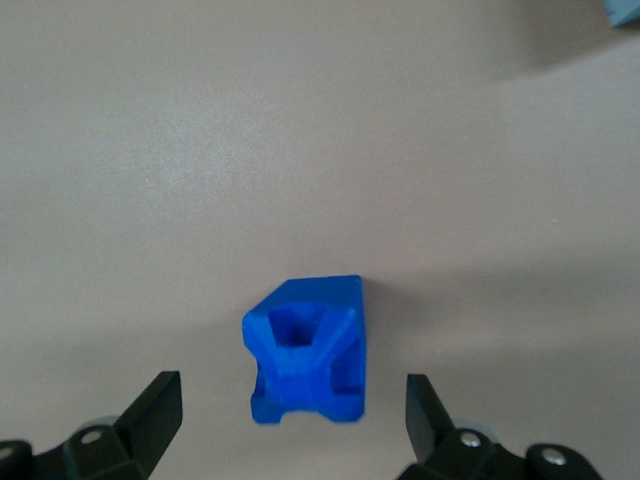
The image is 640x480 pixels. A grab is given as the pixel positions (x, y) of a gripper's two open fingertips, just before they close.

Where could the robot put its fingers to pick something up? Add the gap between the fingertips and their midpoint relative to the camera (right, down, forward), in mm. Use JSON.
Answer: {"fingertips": [[235, 353], [388, 344]], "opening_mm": 68, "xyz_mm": [-6, 48, 168]}

